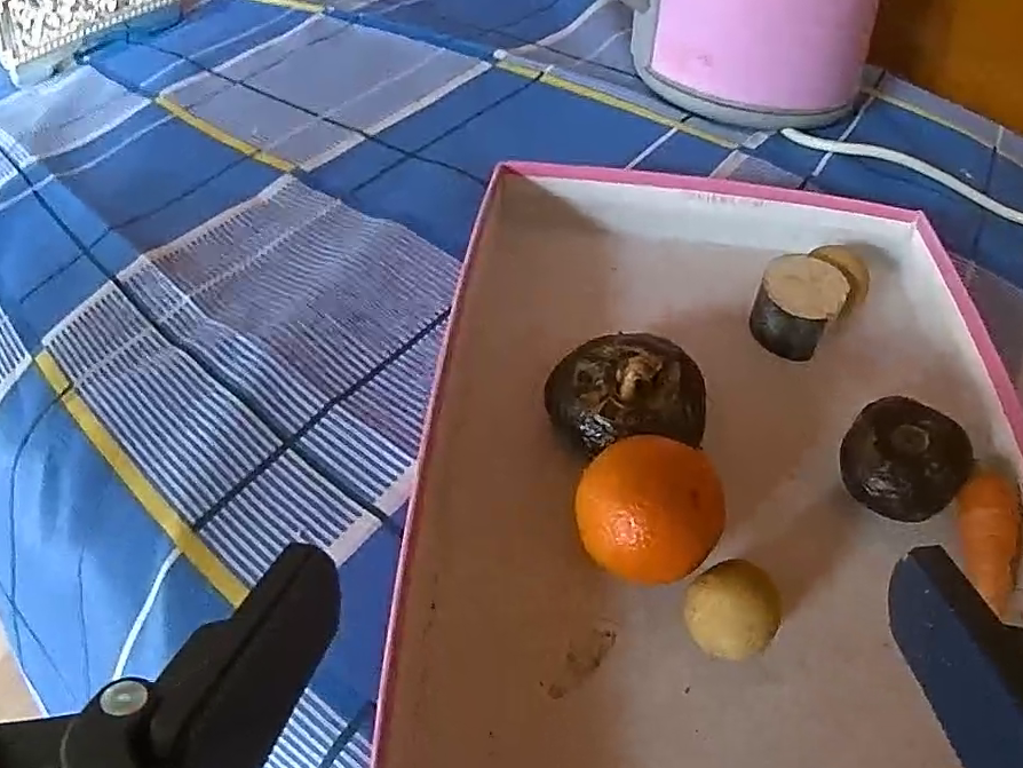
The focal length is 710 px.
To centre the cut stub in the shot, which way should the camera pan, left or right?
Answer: Right.
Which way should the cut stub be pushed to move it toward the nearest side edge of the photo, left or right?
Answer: Right.
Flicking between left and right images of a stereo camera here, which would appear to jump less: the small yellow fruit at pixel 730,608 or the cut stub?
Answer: The cut stub.
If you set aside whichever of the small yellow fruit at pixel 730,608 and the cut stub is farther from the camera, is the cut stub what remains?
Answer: No.
